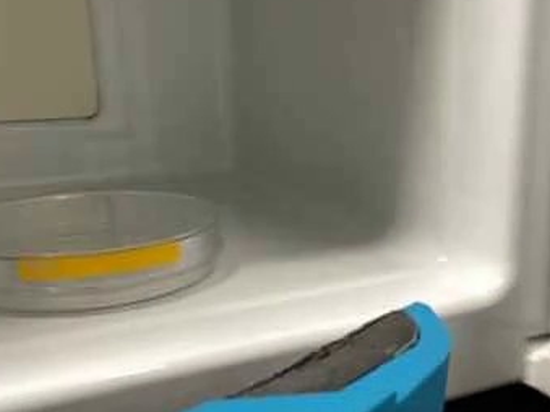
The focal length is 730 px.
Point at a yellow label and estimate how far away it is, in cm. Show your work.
Location: (114, 263)
Edge pixels: (18, 272), (179, 255)
Size in the image = √((179 − 18)² + (272 − 255)²) = 162 px
Real size ≈ 4.7 cm
Distance from the camera = focal length × real size / size in the image = 730 × 4.7 / 162 = 21.2 cm
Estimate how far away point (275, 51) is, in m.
0.378
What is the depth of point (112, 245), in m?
0.223
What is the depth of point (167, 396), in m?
0.179
